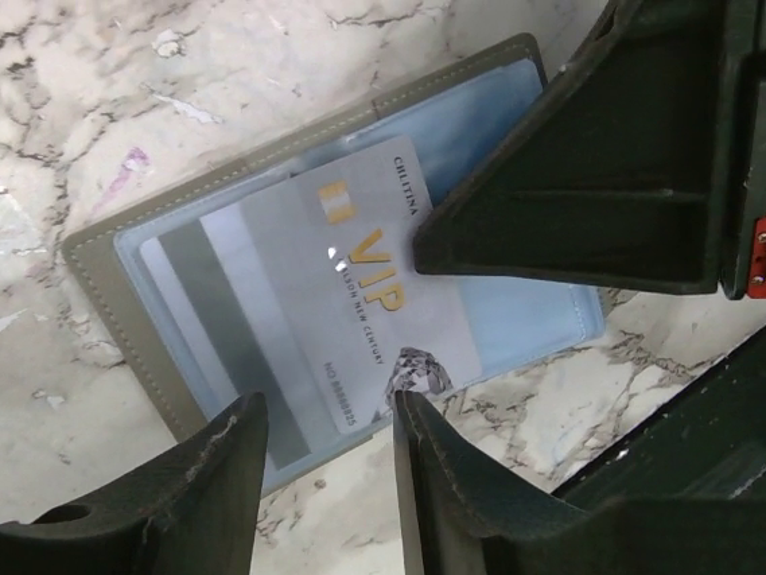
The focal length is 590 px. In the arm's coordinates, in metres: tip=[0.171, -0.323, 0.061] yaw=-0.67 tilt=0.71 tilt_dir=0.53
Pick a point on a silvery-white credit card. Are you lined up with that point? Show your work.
Silvery-white credit card: pixel (318, 326)
Going straight down, the gripper lands at: (297, 361)
Offset right in the picture ≈ 0.006 m
Offset up in the picture ≈ 0.011 m
Picture right, in the arm's axes = (cos(yaw), sin(yaw)) = (cos(-0.67), sin(-0.67)) = (0.784, -0.621)
Picture up, in the arm's axes = (-sin(yaw), cos(yaw)) = (0.621, 0.784)
Move = offset right * picture right + offset up * picture up = 0.006 * (0.784, -0.621) + 0.011 * (0.621, 0.784) = (0.012, 0.005) m
New position = tip + move = (0.171, -0.323) + (0.012, 0.005) = (0.183, -0.318) m
Distance to move = sqrt(0.012^2 + 0.005^2) = 0.013 m
Lined up (within 0.02 m)? 0.013 < 0.02, so yes
